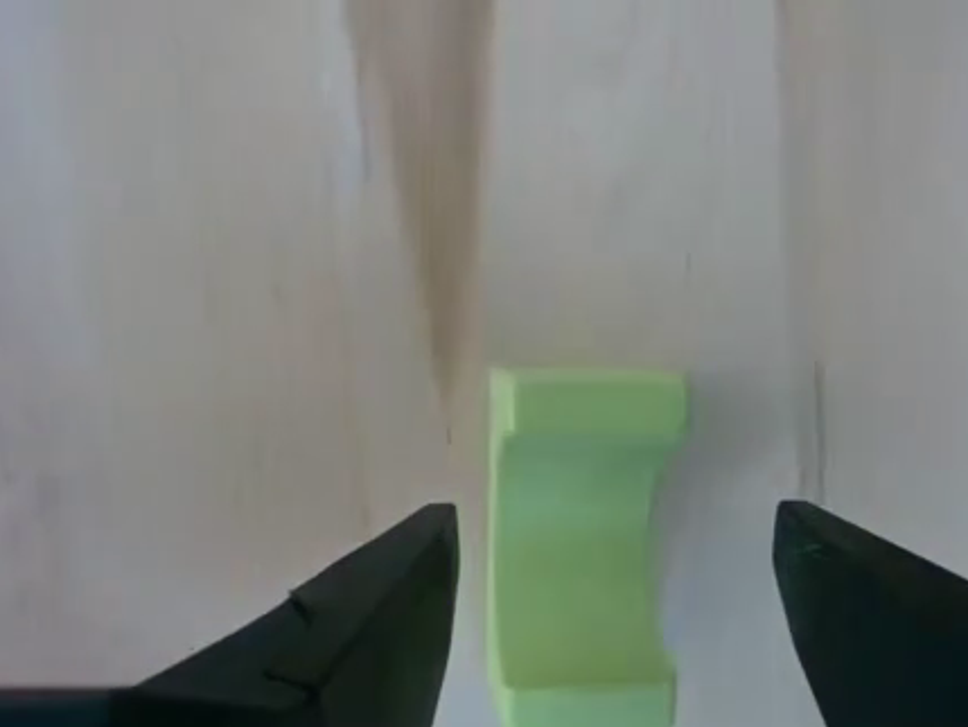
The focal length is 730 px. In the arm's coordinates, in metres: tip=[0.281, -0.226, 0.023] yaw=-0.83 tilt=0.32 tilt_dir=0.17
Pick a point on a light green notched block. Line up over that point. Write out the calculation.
Light green notched block: at (583, 549)
Where the gripper would land: (593, 507)
Gap right in the picture ≈ -0.002 m
Gap up in the picture ≈ -0.009 m
Picture right, in the arm's axes = (cos(yaw), sin(yaw)) = (cos(-0.83), sin(-0.83)) = (0.675, -0.738)
Picture up, in the arm's axes = (-sin(yaw), cos(yaw)) = (0.738, 0.675)
Move = gap right * picture right + gap up * picture up = -0.002 * (0.675, -0.738) + (-0.009) * (0.738, 0.675) = (-0.008, -0.005) m
New position = tip + move = (0.281, -0.226) + (-0.008, -0.005) = (0.273, -0.231) m
Distance to move = sqrt((-0.008)^2 + (-0.005)^2) = 0.009 m
Lined up already (within 0.02 m)? 0.009 < 0.02, so yes
